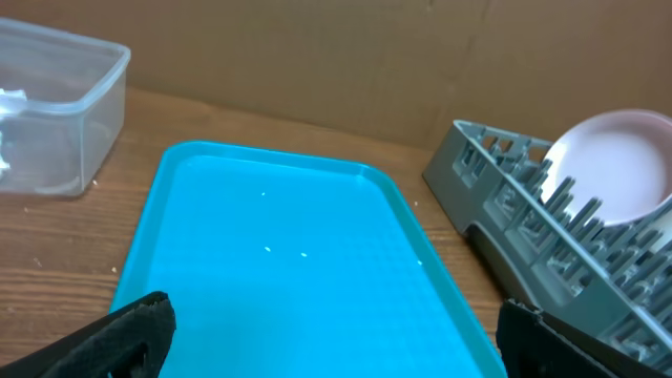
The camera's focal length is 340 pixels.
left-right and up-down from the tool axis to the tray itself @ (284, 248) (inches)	2 to the left, 5 down
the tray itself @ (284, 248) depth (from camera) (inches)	13
